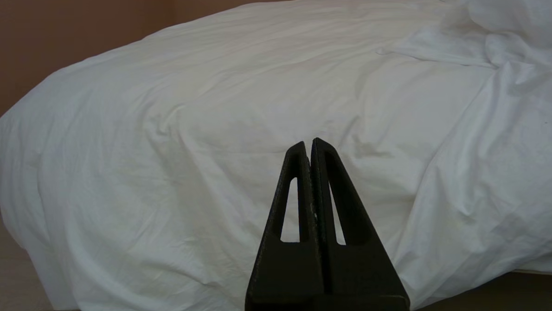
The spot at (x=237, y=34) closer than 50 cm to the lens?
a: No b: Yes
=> a
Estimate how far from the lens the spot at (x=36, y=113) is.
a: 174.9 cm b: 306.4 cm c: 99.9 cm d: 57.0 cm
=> d
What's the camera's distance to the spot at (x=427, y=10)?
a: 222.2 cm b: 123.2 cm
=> b
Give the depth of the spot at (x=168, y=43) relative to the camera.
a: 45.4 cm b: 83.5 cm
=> b
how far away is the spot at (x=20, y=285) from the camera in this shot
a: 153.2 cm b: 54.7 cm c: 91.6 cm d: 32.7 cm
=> c
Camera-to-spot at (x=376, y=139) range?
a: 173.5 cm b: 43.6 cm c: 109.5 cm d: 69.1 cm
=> b
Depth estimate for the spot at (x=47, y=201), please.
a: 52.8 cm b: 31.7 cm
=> a
